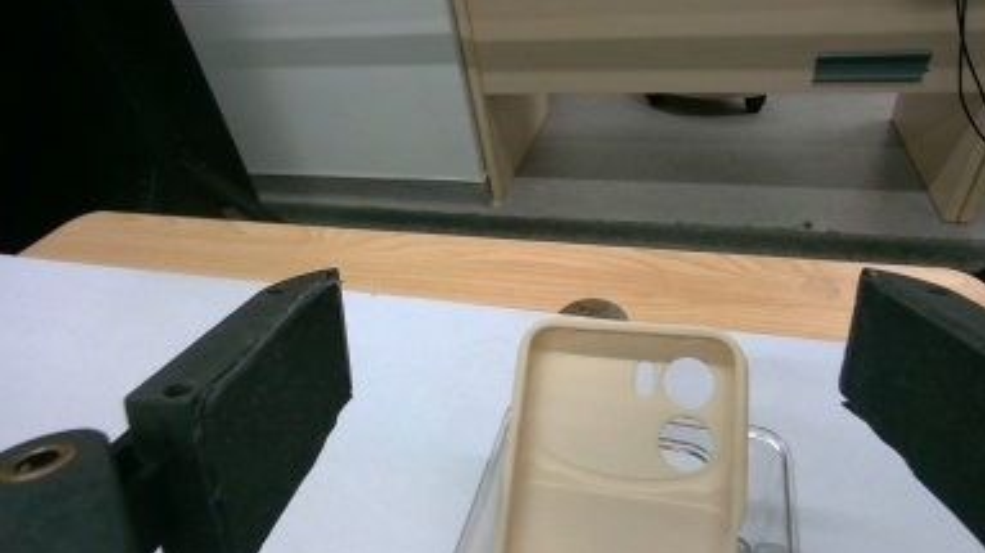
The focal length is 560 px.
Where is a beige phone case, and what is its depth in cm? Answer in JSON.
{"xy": [623, 495], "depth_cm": 19.0}
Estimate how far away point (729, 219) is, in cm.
143.1
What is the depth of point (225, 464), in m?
0.062
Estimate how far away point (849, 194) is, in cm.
145.3
